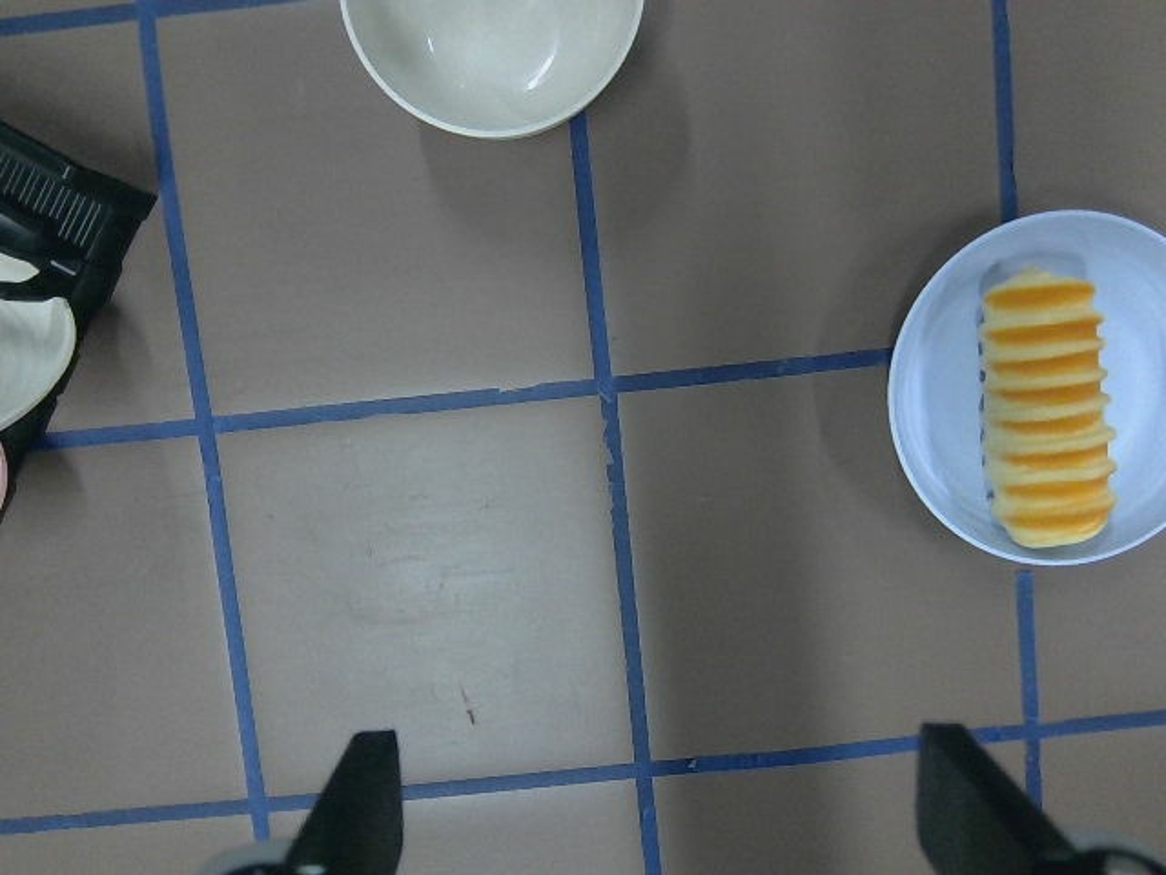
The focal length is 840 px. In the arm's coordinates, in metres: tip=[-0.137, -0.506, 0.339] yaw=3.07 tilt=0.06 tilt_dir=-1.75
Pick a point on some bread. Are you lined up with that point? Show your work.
Bread: pixel (1050, 465)
Where the gripper would land: (610, 503)
Offset right in the image ≈ 0.239 m
Offset up in the image ≈ 0.023 m
Image right, in the arm's axes = (cos(yaw), sin(yaw)) = (cos(3.07), sin(3.07)) = (-0.997, 0.072)
Image up, in the arm's axes = (-sin(yaw), cos(yaw)) = (-0.072, -0.997)
Move = offset right × image right + offset up × image up = 0.239 × (-0.997, 0.072) + 0.023 × (-0.072, -0.997) = (-0.240, -0.006) m
New position = tip + move = (-0.137, -0.506) + (-0.240, -0.006) = (-0.377, -0.512) m
Length of the move = √((-0.240)² + (-0.006)²) = 0.240 m
Lined up (within 0.02 m)? 0.240 ≥ 0.02, so no
